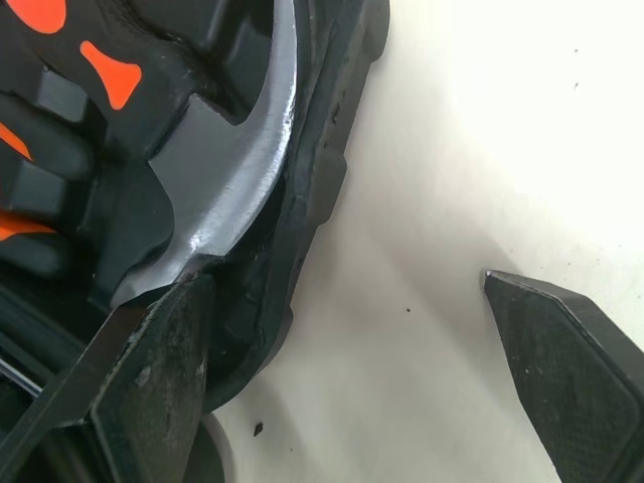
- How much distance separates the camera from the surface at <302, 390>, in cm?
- 12.6 centimetres or so.
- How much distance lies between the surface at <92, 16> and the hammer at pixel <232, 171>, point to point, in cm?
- Around 6.1 centimetres, point to point.
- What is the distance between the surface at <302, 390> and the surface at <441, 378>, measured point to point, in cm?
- I'd say 4.4 centimetres.
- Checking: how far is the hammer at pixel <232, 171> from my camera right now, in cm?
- Approximately 9.5 centimetres.
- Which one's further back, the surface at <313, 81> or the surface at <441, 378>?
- The surface at <441, 378> lies farther out.
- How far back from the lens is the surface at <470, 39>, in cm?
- I'd estimate 10.2 centimetres.
